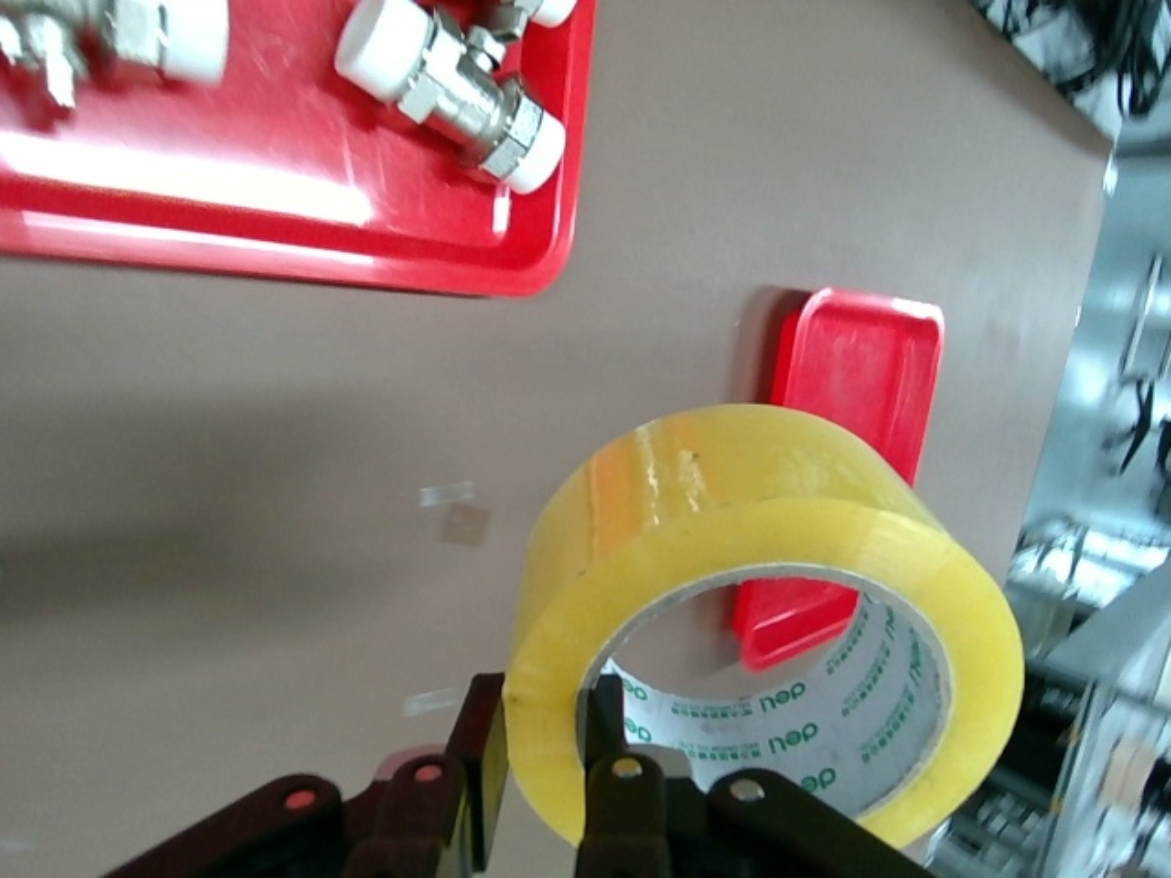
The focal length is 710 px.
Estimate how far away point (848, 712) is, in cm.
18.1
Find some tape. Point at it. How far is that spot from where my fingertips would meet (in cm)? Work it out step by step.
Where the fingertips would meet: pixel (546, 714), depth ≈ 16.4 cm
Tape: pixel (725, 494), depth ≈ 13.3 cm
Forward = object depth − fingertip depth = 13.3 − 16.4 = -3.1 cm
Right of the fingertips ≈ 3.5 cm
Down from the fingertips ≈ -5.3 cm
Distance = √(forward² + right² + down²) = √((-3.1)² + 3.5² + (-5.3)²) = 7.1 cm
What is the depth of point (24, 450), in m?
0.273
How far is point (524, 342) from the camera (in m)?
0.416
